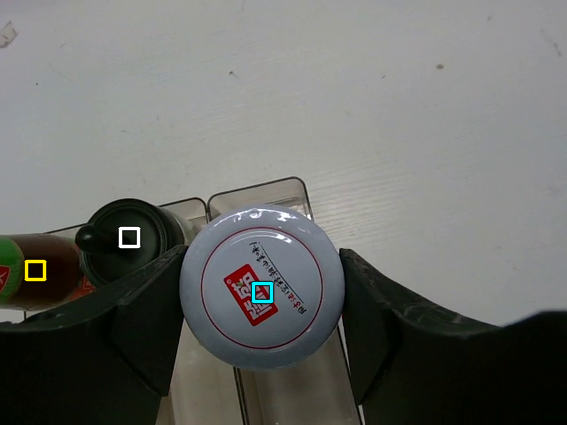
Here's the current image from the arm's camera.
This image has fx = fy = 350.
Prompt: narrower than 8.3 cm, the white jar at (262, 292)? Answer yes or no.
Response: yes

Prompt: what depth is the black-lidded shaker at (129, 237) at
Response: approximately 21.7 cm

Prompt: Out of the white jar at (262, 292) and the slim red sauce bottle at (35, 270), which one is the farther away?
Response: the slim red sauce bottle

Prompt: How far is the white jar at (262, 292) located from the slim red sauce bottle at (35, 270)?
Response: approximately 16.5 cm

